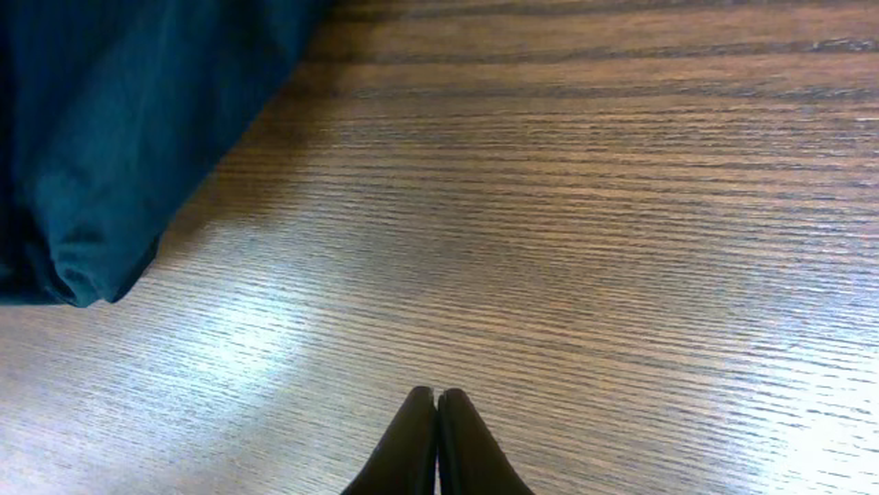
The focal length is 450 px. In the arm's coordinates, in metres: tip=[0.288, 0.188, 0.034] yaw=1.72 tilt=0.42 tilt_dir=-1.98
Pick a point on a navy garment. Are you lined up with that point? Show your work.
Navy garment: pixel (142, 80)
Where the gripper would land: (489, 329)
Gap right in the picture ≈ -0.092 m
Gap up in the picture ≈ 0.074 m
Picture right, in the arm's axes = (cos(yaw), sin(yaw)) = (cos(1.72), sin(1.72)) = (-0.149, 0.989)
Picture up, in the arm's axes = (-sin(yaw), cos(yaw)) = (-0.989, -0.149)
Move = gap right × picture right + gap up × picture up = -0.092 × (-0.149, 0.989) + 0.074 × (-0.989, -0.149) = (-0.059, -0.102) m
Target = tip + move = (0.288, 0.188) + (-0.059, -0.102) = (0.229, 0.086) m
Distance to move = √((-0.059)² + (-0.102)²) = 0.118 m
Lined up (within 0.02 m)? 0.118 ≥ 0.02, so no
